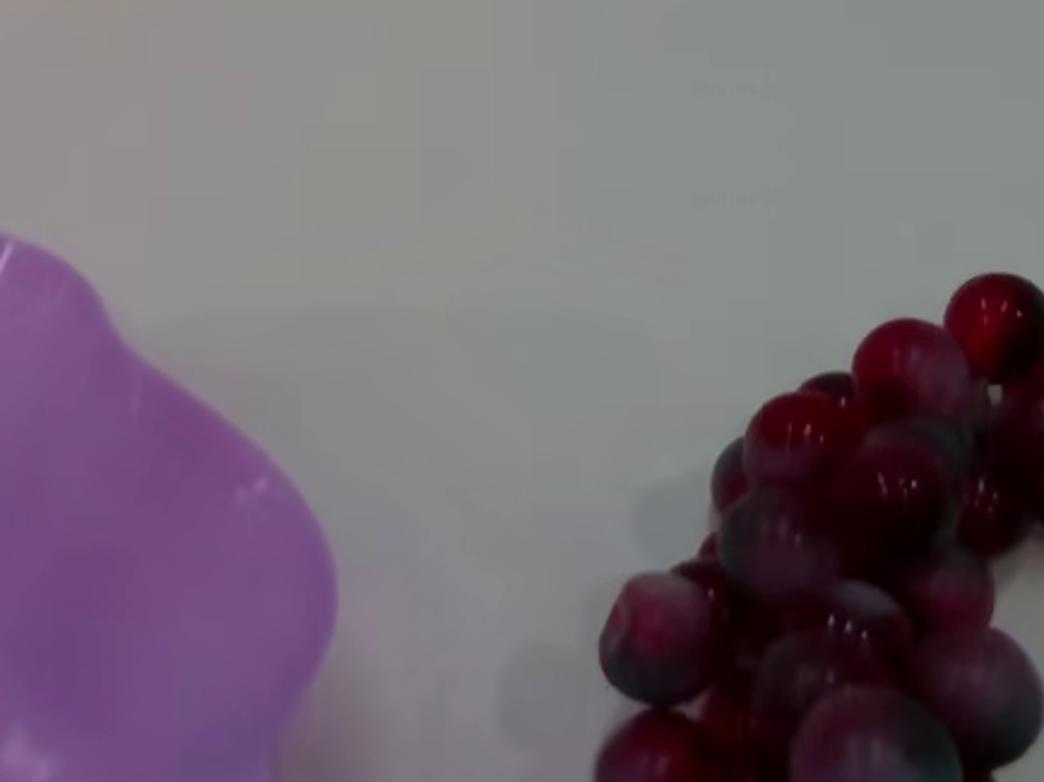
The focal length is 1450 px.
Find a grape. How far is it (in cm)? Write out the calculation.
Pixel: (872, 766)
Endpoints: (790, 774), (961, 774)
Size in the image = 961 - 790 = 171 px
Actual size ≈ 2.1 cm
Depth = focal length * actual size / size in the image = 1450 * 2.1 / 171 = 17.8 cm
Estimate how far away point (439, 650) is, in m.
0.24
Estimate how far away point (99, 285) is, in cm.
30.1
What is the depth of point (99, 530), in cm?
22.1
